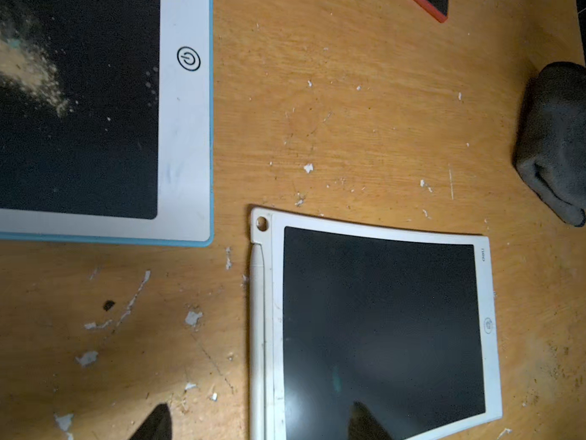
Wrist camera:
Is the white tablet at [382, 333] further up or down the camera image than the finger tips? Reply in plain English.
The white tablet at [382, 333] is further up in the camera image.
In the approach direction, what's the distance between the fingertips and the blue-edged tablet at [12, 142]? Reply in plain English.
Looks like 6.8 cm.
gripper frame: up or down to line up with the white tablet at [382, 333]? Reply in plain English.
The gripper should go down.
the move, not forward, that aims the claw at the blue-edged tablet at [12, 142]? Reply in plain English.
I'd say 10.4 cm left and 7.3 cm up.
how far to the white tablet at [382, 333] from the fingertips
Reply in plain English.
Around 14.7 cm, I'd say.
